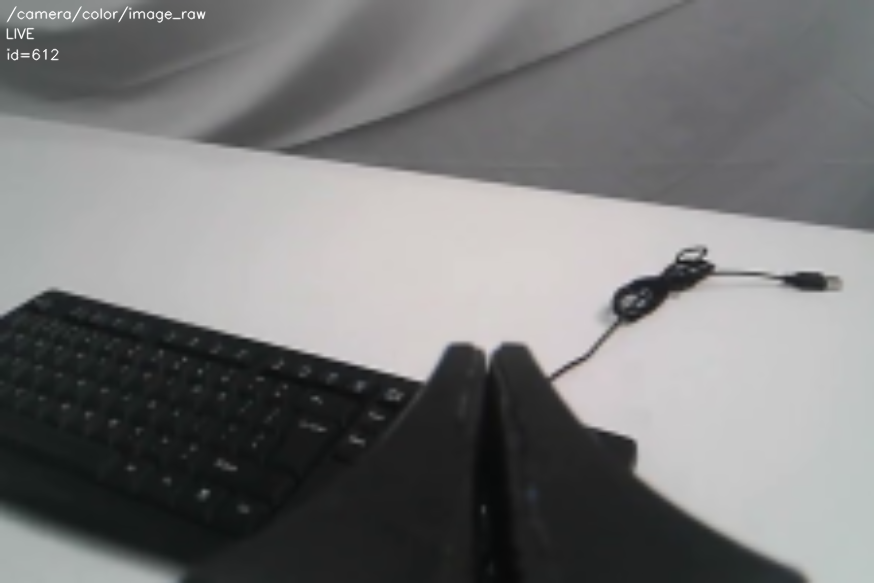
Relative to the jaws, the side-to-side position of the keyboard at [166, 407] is 17 centimeters to the left.
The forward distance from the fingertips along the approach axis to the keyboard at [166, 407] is 26 centimeters.
